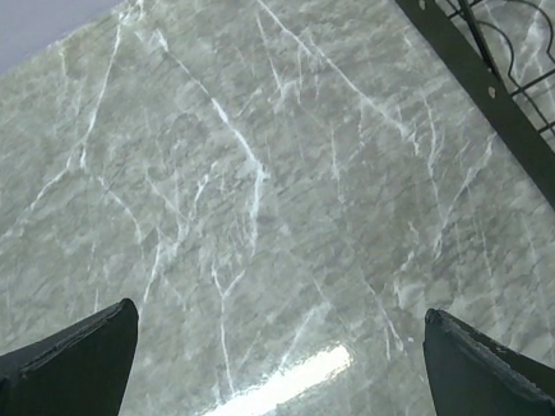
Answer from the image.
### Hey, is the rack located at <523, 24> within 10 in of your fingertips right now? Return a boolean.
False

